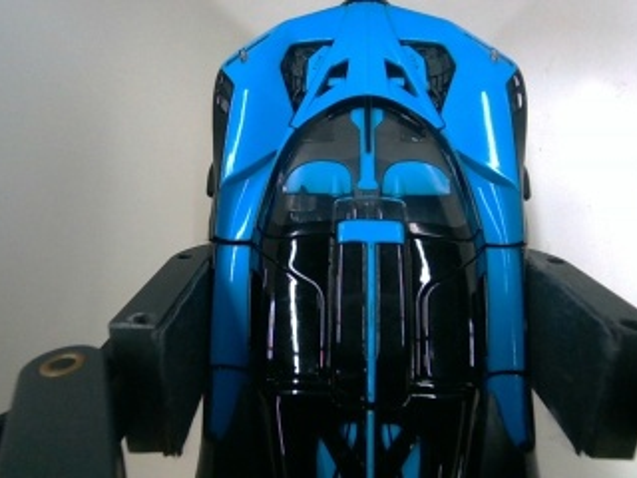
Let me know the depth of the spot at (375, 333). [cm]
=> 7.7 cm
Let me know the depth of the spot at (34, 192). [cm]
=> 21.2 cm
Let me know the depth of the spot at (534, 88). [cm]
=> 17.8 cm
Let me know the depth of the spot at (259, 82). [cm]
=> 9.2 cm
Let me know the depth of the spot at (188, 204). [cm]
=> 19.8 cm
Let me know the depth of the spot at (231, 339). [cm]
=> 8.3 cm
